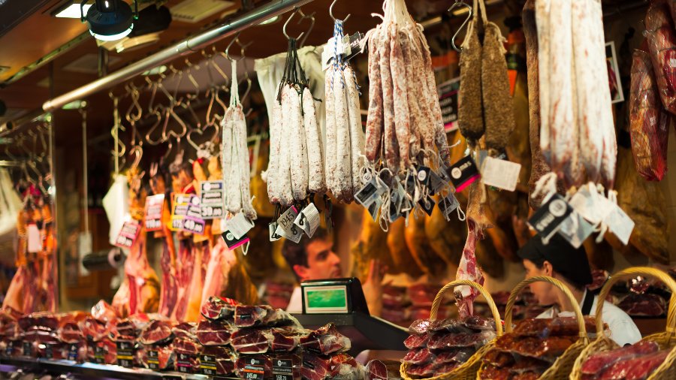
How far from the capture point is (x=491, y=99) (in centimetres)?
276

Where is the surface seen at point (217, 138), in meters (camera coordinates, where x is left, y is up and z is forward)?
(0.97, 0.41, 5.88)

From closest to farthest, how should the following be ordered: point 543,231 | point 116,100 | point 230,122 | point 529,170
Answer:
point 543,231
point 230,122
point 529,170
point 116,100

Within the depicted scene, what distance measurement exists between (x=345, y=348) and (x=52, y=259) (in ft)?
13.2

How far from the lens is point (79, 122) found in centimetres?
838

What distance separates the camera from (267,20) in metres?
4.06

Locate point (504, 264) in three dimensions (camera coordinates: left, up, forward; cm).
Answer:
(-130, -59, 571)

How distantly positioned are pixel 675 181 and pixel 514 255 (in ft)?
4.02

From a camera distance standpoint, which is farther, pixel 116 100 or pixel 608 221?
pixel 116 100

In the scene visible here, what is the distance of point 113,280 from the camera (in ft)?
28.6

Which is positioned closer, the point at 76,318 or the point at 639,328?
the point at 639,328

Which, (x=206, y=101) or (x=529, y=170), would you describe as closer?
(x=529, y=170)

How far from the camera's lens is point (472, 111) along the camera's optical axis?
2.79 m

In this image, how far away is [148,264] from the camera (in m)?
6.20

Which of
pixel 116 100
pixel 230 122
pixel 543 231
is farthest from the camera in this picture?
pixel 116 100

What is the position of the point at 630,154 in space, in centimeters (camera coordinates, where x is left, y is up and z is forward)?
(-183, 22, 456)

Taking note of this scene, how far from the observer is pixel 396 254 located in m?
5.94

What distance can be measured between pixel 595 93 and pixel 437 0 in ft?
11.0

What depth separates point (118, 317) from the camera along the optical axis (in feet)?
19.4

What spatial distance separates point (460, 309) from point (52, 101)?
4261mm

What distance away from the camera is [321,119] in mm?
3729

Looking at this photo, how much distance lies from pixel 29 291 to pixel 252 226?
404 cm

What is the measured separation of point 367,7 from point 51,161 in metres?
3.50
